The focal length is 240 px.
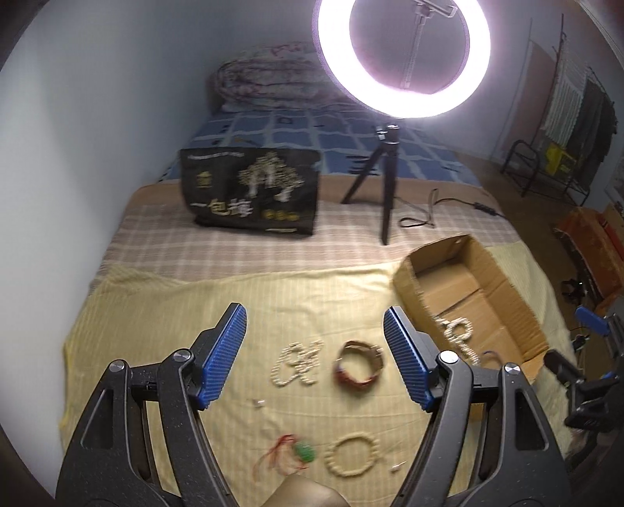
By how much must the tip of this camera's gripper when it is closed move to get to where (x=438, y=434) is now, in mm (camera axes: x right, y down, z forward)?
(33, 15, -89)

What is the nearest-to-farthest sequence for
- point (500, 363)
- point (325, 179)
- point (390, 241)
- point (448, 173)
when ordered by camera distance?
1. point (500, 363)
2. point (390, 241)
3. point (325, 179)
4. point (448, 173)

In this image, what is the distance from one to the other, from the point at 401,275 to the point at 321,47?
314 millimetres

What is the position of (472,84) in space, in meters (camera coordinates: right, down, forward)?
(0.242, -0.244, 0.240)

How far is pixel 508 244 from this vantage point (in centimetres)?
43.0

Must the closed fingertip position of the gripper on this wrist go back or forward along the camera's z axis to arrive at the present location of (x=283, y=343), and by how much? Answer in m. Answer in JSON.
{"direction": "forward", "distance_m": 0.154}

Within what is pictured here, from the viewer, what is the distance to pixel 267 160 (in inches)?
13.30

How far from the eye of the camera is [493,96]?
1.23 metres

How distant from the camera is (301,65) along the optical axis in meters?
0.79

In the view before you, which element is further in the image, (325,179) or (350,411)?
(325,179)

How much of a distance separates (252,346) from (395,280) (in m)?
0.22

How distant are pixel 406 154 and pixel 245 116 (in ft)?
2.15

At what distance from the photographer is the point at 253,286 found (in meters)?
0.34

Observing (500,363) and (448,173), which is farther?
(448,173)

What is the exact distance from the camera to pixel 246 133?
2.460ft

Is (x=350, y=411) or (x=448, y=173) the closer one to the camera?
(x=350, y=411)

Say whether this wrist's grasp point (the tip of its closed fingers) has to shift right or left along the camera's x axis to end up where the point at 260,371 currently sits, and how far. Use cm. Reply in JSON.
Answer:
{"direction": "left", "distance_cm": 6.2}

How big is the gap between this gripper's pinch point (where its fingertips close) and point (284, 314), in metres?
0.19

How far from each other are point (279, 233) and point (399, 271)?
207mm

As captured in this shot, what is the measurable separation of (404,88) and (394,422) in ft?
1.41

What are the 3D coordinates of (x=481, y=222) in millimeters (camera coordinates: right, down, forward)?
(413, -58, 483)

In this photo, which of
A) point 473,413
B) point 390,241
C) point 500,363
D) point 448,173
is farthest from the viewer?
point 448,173

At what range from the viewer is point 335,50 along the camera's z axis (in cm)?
21.4

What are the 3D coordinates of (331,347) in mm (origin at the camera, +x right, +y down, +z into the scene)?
(23, 128, 285)

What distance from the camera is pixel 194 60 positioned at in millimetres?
613

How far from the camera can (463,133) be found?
1549 mm

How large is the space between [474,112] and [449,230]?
1726 mm
